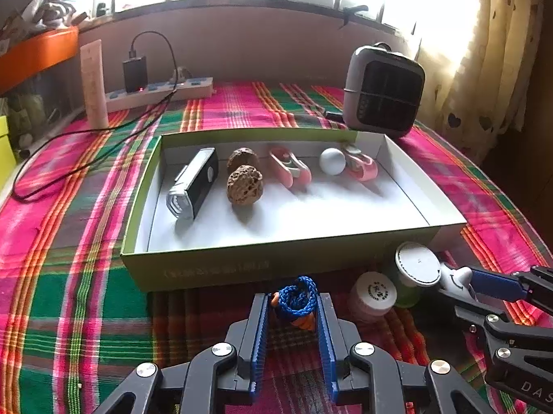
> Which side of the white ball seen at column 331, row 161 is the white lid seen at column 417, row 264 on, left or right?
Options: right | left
right
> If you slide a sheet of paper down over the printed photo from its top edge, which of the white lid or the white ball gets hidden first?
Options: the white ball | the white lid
the white ball
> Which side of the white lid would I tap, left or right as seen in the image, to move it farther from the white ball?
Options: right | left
left
